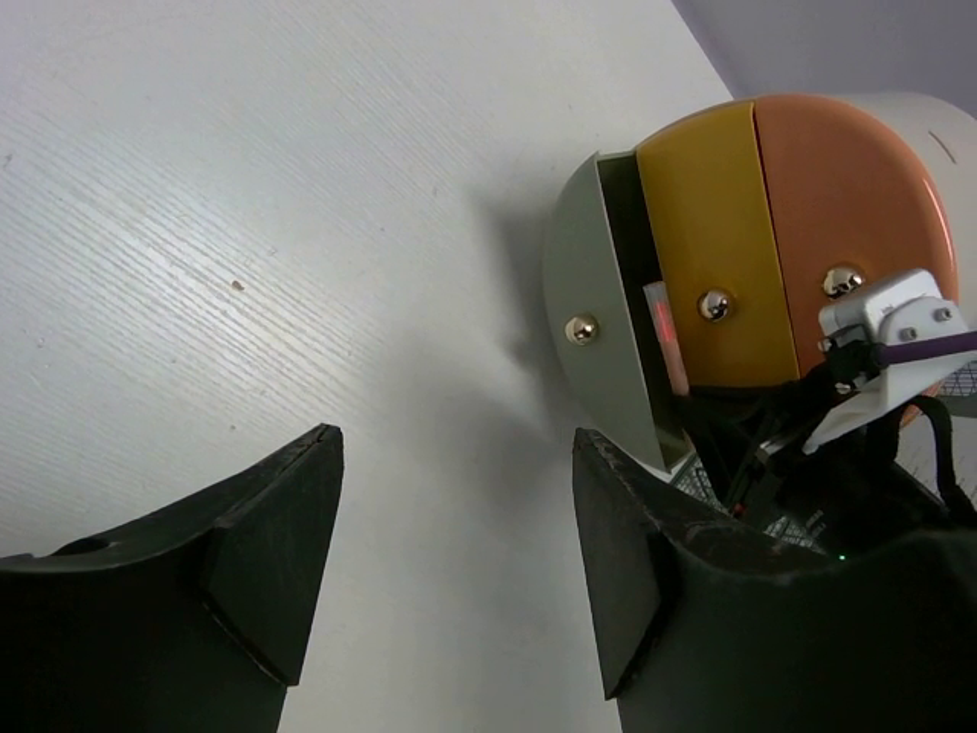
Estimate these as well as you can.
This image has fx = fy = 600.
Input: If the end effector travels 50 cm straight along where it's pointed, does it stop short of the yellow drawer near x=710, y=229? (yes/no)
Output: No
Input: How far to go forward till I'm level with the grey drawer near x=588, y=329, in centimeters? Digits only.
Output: 20
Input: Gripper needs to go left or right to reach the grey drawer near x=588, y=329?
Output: right
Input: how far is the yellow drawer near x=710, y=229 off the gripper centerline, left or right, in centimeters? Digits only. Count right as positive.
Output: +15
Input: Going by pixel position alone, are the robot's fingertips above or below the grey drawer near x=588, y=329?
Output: Below
